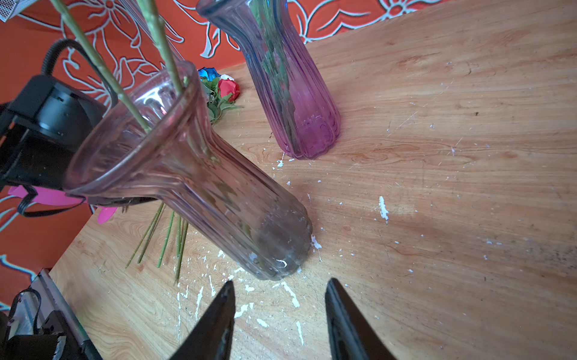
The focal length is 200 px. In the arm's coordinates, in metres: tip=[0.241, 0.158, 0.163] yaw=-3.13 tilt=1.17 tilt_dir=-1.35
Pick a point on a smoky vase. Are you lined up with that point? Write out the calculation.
Smoky vase: pixel (218, 187)
Going straight down, the gripper lands at: (349, 319)
Gap right in the picture ≈ -0.051 m
Gap up in the picture ≈ 0.066 m
Picture right, in the arm's axes = (cos(yaw), sin(yaw)) = (cos(-3.13), sin(-3.13)) = (-1.000, -0.012)
Picture up, in the arm's axes = (-sin(yaw), cos(yaw)) = (0.012, -1.000)
Move = gap right × picture right + gap up × picture up = -0.051 × (-1.000, -0.012) + 0.066 × (0.012, -1.000) = (0.052, -0.065) m
Target = tip + move = (0.241, 0.158) + (0.052, -0.065) = (0.293, 0.093) m
Length of the move = √(0.052² + (-0.065)²) = 0.083 m
Lined up (within 0.02 m)? 0.083 ≥ 0.02, so no
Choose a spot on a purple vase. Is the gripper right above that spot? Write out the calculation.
Purple vase: pixel (293, 93)
Going straight down, the gripper lands at: (349, 319)
Gap right in the picture ≈ -0.005 m
Gap up in the picture ≈ 0.216 m
Picture right, in the arm's axes = (cos(yaw), sin(yaw)) = (cos(-3.13), sin(-3.13)) = (-1.000, -0.012)
Picture up, in the arm's axes = (-sin(yaw), cos(yaw)) = (0.012, -1.000)
Move = gap right × picture right + gap up × picture up = -0.005 × (-1.000, -0.012) + 0.216 × (0.012, -1.000) = (0.008, -0.216) m
Target = tip + move = (0.241, 0.158) + (0.008, -0.216) = (0.249, -0.058) m
Length of the move = √(0.008² + (-0.216)²) = 0.216 m
Lined up (within 0.02 m)? 0.216 ≥ 0.02, so no
